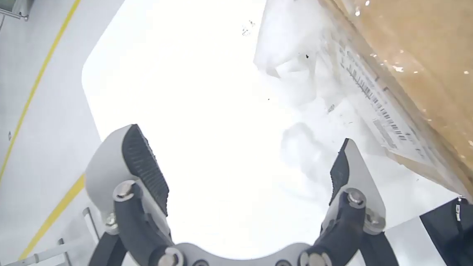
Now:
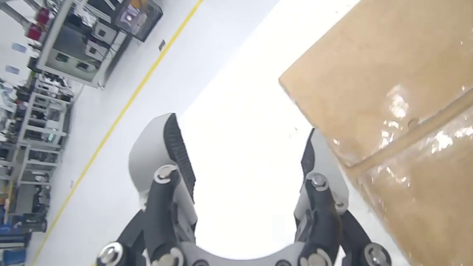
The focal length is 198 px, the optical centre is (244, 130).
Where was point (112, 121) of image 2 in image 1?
[42, 59]
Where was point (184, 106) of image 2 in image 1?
[128, 35]
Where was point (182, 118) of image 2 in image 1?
[110, 25]
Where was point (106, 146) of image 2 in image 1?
[41, 88]
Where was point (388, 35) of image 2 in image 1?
out of view
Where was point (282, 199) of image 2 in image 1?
[232, 107]
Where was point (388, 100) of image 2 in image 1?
out of view
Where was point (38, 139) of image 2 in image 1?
out of view
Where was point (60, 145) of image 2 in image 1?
out of view
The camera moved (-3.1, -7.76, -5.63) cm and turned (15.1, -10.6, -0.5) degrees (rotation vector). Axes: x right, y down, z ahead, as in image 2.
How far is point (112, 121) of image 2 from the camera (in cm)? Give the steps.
In image 1: (42, 59)
Lens distortion: too large to triangulate
Depth by eye ≈ 260.3 cm
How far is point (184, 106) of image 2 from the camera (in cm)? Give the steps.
In image 1: (128, 35)
Lens distortion: small
With the camera's turn undone = (128, 35) rotated by (-15.1, 10.6, 0.5) degrees = (180, 97)
Shift in y = 97 - 106 = -9 px, too small to triangulate
Depth by eye ≈ 168.1 cm
